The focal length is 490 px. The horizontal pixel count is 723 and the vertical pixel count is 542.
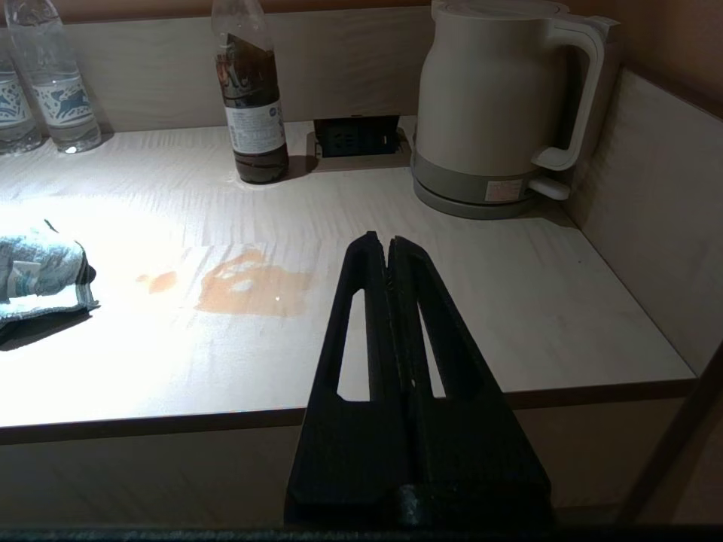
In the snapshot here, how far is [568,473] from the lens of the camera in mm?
394

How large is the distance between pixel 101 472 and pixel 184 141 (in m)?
0.485

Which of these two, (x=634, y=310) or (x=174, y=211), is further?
(x=174, y=211)

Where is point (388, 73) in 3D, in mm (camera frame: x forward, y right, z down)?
(708, 39, -287)

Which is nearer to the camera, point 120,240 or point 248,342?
point 248,342

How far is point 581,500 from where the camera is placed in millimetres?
421

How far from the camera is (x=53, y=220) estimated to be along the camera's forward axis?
1.748ft

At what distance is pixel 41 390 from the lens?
34.5 cm

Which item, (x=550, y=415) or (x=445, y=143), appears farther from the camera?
(x=445, y=143)

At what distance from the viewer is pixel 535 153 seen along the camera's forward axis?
0.471m

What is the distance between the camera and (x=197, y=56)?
673 millimetres

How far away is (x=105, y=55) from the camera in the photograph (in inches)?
26.01

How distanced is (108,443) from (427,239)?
0.322 m

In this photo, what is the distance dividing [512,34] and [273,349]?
328 mm

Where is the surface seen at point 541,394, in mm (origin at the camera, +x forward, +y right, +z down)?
(342, 125, 86)

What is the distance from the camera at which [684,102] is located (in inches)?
13.33

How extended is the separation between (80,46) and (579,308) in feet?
2.297
